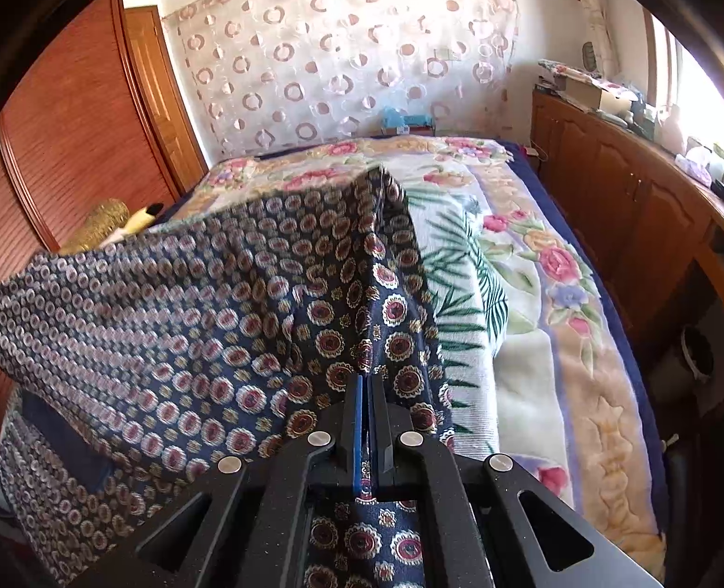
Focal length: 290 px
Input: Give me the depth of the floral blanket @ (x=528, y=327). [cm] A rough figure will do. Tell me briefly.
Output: Close to 44 cm.
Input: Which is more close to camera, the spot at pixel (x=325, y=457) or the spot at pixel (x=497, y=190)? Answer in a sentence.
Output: I'd say the spot at pixel (x=325, y=457).
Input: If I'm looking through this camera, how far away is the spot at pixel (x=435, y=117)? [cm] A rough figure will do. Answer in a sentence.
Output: The camera is 160 cm from the spot at pixel (x=435, y=117).
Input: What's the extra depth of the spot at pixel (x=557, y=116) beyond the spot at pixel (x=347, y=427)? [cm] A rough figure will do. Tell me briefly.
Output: Approximately 104 cm.
